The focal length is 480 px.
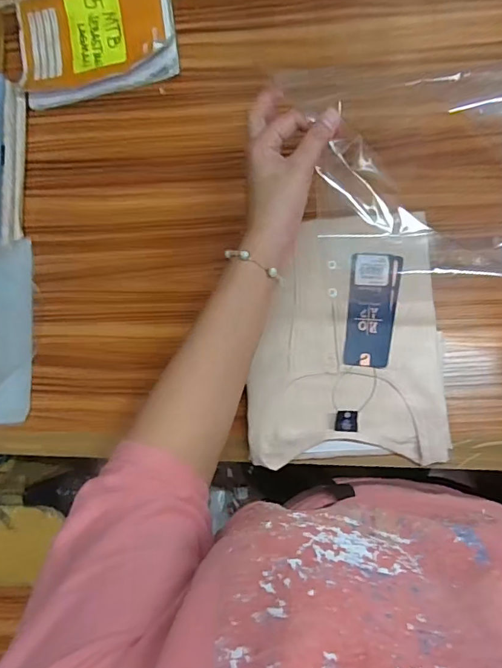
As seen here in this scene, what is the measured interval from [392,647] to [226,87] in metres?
0.628

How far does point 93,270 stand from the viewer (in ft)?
2.048

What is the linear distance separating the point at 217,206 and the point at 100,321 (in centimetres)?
20.9

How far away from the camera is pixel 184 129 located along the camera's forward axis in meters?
0.621

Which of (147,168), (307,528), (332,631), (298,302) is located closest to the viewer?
(332,631)

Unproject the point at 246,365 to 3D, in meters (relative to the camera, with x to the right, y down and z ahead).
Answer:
(-0.002, 0.027, 0.393)

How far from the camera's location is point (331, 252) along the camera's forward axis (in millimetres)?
519

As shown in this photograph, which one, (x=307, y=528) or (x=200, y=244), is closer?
(x=307, y=528)

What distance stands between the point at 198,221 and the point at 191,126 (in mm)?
115

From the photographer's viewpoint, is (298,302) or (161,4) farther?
(161,4)

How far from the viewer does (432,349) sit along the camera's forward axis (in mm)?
487

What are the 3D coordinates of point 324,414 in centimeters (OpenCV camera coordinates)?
(8.0, 8.7, 50.6)

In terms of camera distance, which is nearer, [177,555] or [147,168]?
[177,555]

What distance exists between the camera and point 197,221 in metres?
0.623

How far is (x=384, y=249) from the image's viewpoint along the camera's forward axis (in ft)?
1.660

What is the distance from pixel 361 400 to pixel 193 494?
22.6 cm

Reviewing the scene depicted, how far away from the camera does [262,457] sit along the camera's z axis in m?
0.517

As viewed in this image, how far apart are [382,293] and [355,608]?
34.4 centimetres

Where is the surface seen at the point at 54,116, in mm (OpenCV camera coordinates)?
(-247, -276, 658)

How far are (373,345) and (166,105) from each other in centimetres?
40.1

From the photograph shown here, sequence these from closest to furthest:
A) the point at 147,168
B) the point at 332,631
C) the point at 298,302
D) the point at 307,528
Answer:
the point at 332,631 → the point at 307,528 → the point at 298,302 → the point at 147,168

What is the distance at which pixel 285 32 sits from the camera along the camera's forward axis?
623 mm

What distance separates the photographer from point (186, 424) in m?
0.365
